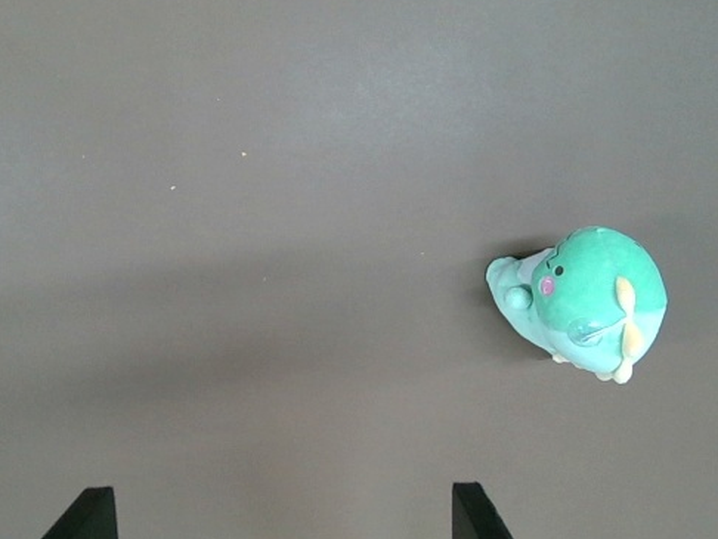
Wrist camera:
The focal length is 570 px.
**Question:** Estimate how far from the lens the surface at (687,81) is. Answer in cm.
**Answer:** Somewhere near 61.1 cm.

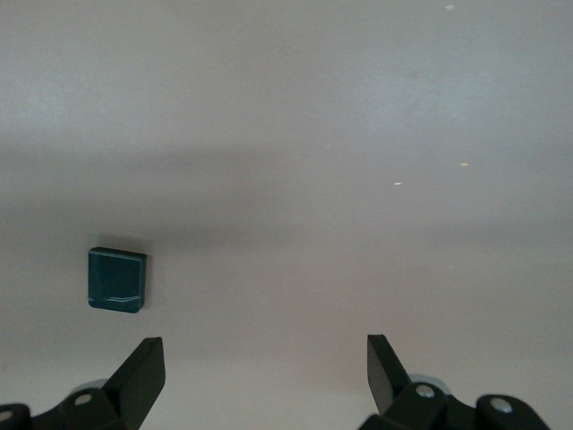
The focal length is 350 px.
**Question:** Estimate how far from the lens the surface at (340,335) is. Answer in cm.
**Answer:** Somewhere near 48.9 cm.

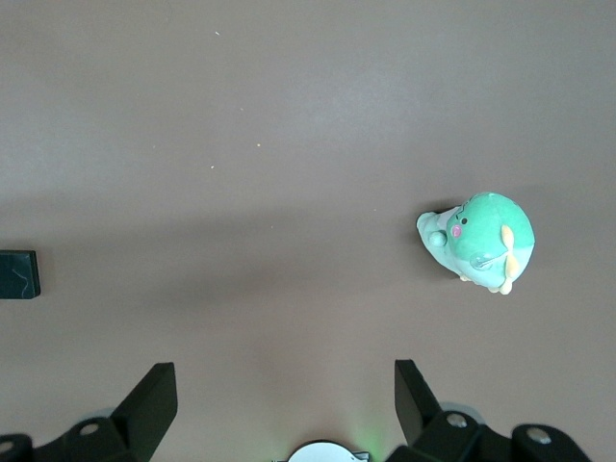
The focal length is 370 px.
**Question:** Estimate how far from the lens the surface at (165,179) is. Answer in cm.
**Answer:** Somewhere near 60.8 cm.

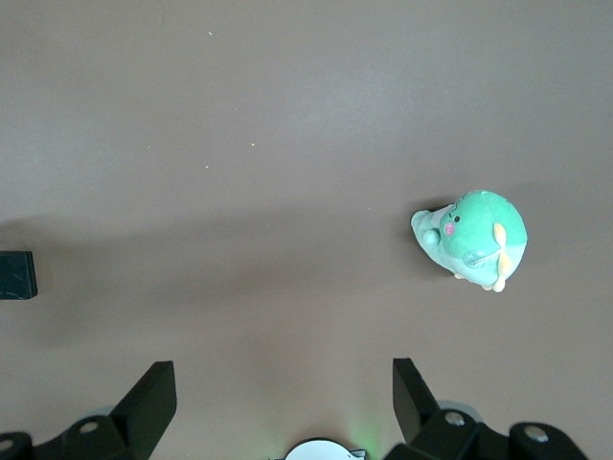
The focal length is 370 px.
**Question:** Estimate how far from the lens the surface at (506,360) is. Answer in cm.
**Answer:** Somewhere near 67.9 cm.

